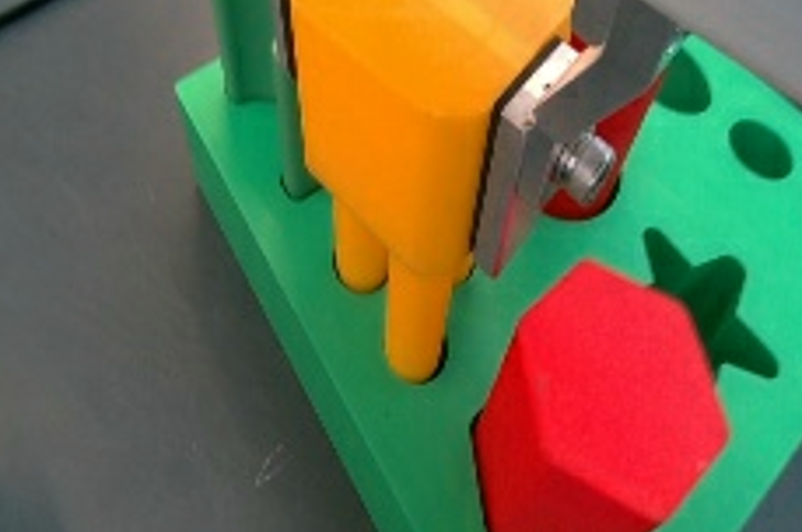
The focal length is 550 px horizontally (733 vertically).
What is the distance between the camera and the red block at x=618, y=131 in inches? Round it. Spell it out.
Seven inches
